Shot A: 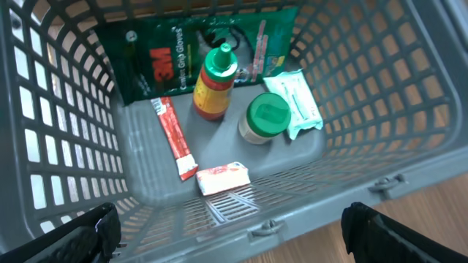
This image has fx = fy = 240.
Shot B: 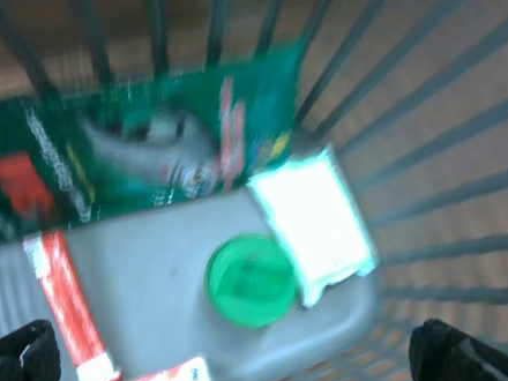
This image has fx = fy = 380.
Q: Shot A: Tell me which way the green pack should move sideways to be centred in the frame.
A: right
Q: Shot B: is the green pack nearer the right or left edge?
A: left
